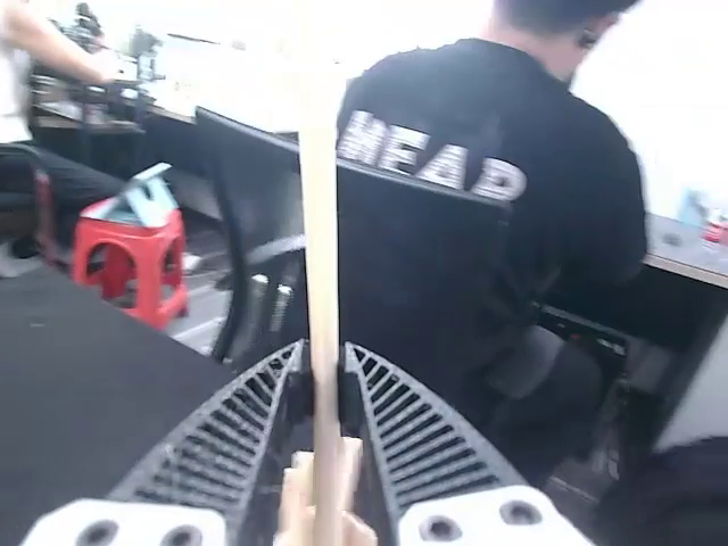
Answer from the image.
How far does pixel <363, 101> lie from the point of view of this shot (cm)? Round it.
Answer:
~66 cm.
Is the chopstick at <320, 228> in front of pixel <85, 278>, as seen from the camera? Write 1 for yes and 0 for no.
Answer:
1
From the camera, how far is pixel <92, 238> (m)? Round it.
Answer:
~1.36 m.
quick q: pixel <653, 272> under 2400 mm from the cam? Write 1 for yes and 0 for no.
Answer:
1
